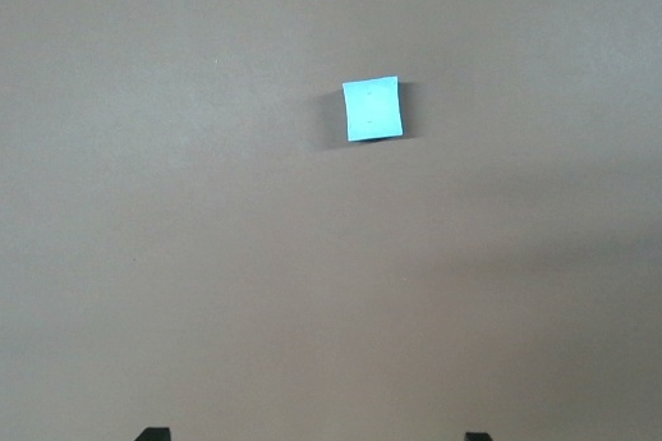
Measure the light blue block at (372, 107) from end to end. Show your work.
True size ≈ 6.1 cm
Endpoints: (370, 80), (376, 138)
Apparent size = √((376 - 370)² + (138 - 80)²) = 58 px
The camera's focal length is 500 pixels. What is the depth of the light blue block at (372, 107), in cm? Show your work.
Distance from the camera = focal length · true size / apparent size = 500 · 6.1 / 58 = 52.6 cm
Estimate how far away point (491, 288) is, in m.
0.642
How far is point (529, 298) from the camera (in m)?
0.644
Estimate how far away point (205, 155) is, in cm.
61.3
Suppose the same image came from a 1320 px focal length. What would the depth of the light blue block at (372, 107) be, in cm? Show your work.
Distance from the camera = focal length · true size / apparent size = 1320 · 6.1 / 58 = 138.8 cm
